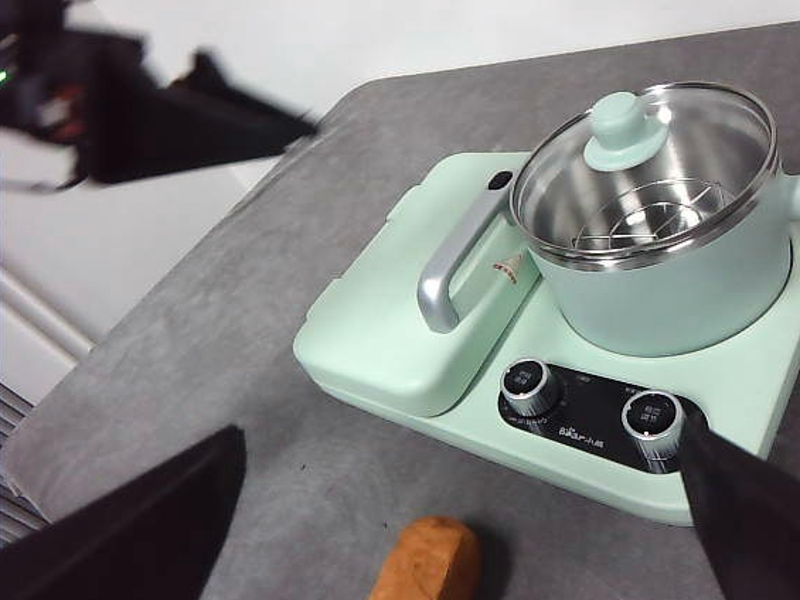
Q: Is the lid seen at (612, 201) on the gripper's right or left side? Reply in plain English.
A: Looks like right.
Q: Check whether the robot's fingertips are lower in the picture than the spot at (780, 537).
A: No.
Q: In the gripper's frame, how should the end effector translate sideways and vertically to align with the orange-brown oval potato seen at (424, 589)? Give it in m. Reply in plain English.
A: You'd move 0.022 m to the left and 0.222 m down.
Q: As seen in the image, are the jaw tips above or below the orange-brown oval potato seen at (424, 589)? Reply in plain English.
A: The jaw tips appear above the orange-brown oval potato seen at (424, 589) in the image.
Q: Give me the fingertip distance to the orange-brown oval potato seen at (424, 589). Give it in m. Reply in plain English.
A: That's about 0.285 m.
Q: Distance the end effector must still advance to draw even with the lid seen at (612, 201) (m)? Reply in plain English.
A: About 0.307 m, forward only.
